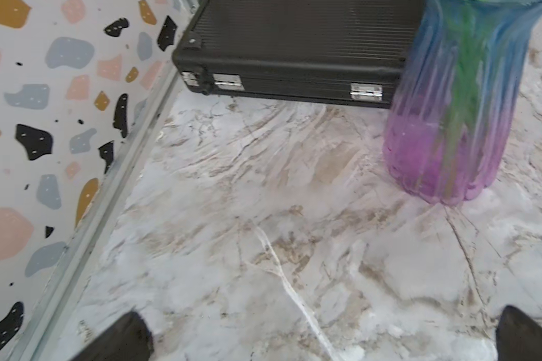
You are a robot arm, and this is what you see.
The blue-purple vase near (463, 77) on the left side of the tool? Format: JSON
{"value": false}

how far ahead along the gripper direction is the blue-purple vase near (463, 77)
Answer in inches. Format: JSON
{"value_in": 6}

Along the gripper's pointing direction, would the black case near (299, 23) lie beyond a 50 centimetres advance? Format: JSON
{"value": false}

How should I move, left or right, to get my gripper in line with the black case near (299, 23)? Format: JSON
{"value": "left"}

